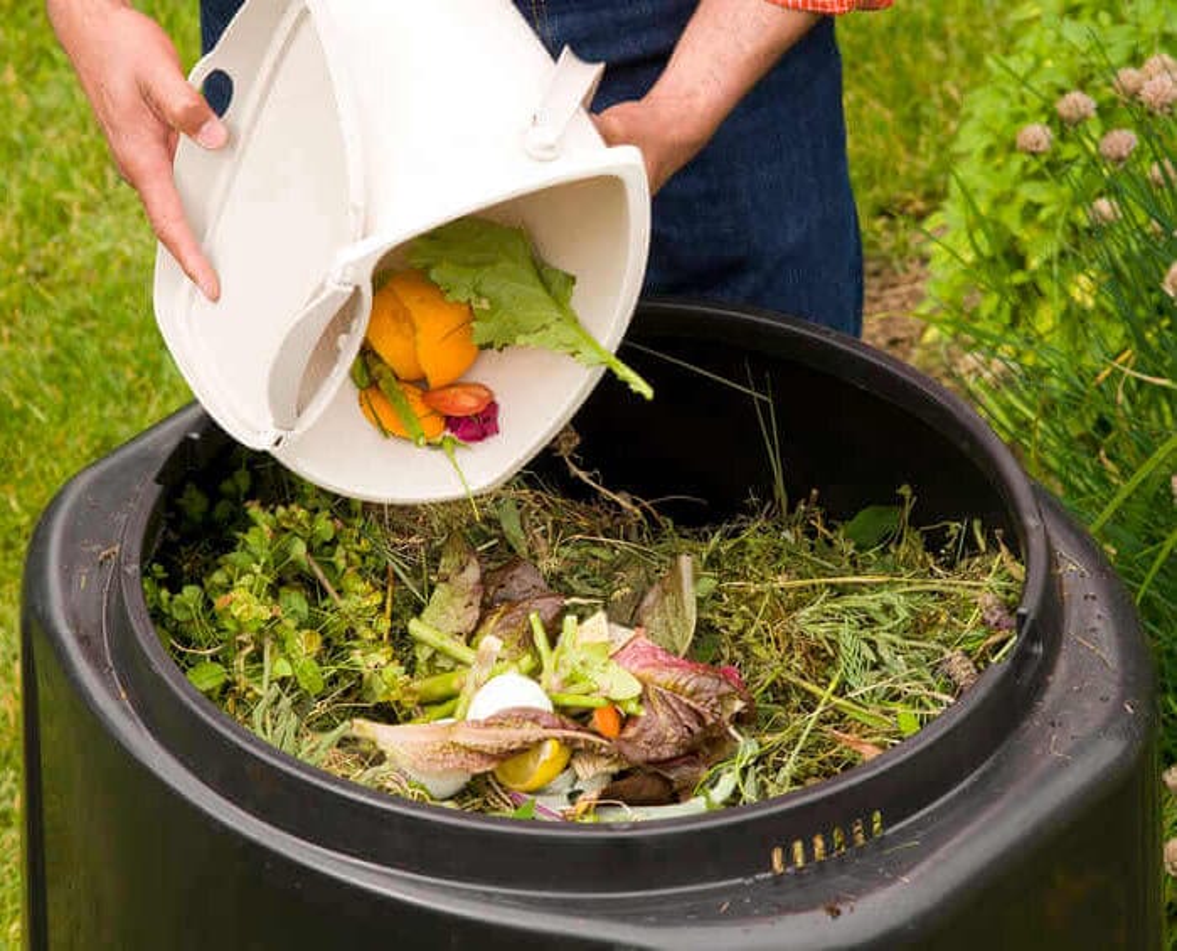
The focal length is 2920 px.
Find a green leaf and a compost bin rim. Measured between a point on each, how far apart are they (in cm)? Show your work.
Green leaf: at (512, 292), depth ~ 182.4 cm
Compost bin rim: at (665, 828), depth ~ 160.2 cm
Offset across the image ~ 32.1 cm
Depth offset = 182.4 - 160.2 = 22.2 cm
Straight-line distance = sqrt(offset across the image**2 + depth offset**2) = sqrt(32.1**2 + 22.2**2) = 39.0 cm
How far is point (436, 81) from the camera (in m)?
1.75
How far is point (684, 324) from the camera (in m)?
2.05
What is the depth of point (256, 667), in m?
1.93
